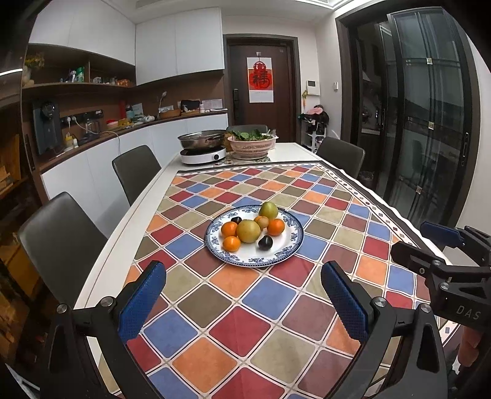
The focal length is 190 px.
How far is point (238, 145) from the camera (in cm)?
89.2
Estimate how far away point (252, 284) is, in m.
0.312
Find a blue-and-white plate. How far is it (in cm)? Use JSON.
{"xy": [287, 243], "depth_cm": 38.7}
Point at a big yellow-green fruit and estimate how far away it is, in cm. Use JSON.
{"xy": [248, 232], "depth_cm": 38.2}
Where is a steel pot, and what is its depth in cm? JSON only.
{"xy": [207, 139], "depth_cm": 84.7}
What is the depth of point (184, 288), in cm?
30.7
